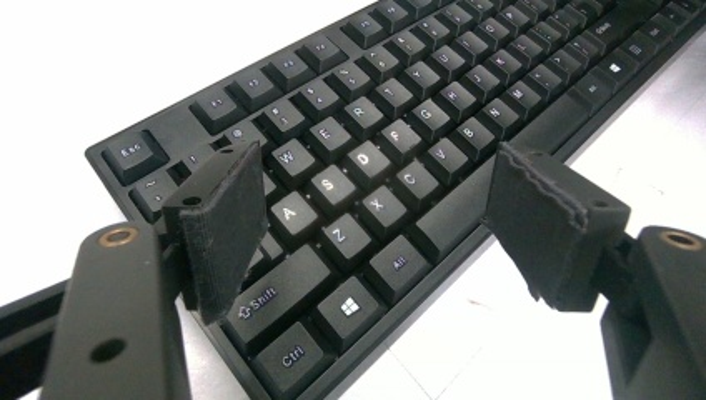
[request] Quick check: width of the Shift key at [268, 305]? Give it in centimetres. Tell me briefly.
[reply] Maybe 1.7 cm.
[request] Can u tell how long the Shift key at [268, 305] is
Give it in centimetres. Tell me briefly.
[reply] Approximately 3.8 cm.
[request] The black keyboard at [378, 109] and the Shift key at [268, 305]: which of them is farther from the lens? Tell me briefly.
[reply] Farther: the black keyboard
